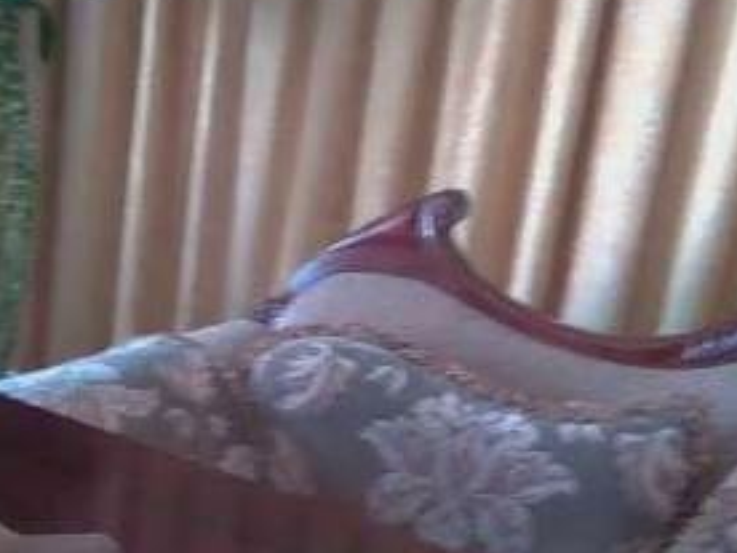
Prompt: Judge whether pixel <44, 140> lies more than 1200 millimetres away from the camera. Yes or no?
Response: Yes

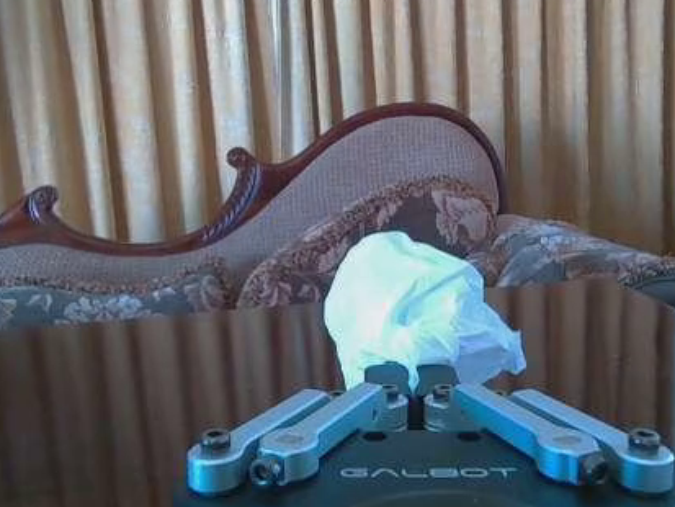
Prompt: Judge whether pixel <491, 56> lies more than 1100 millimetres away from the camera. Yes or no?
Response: Yes

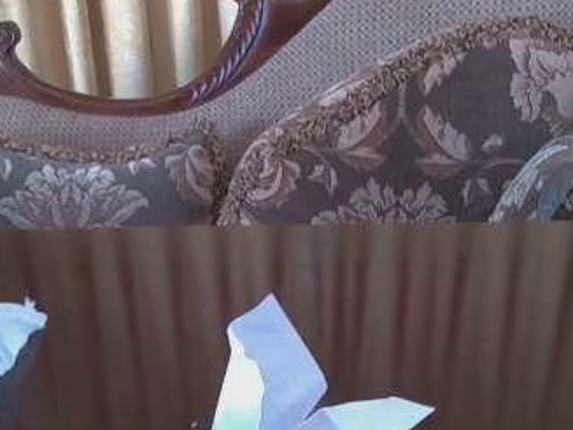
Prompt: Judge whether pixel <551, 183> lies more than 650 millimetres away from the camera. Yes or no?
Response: Yes

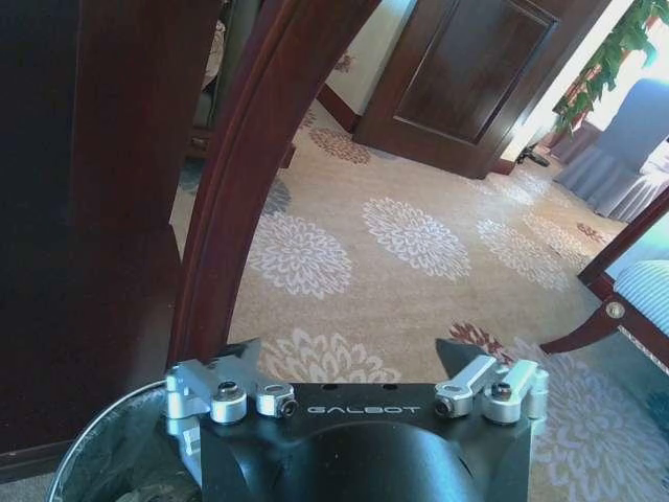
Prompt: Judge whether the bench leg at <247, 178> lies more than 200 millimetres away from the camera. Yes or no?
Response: Yes

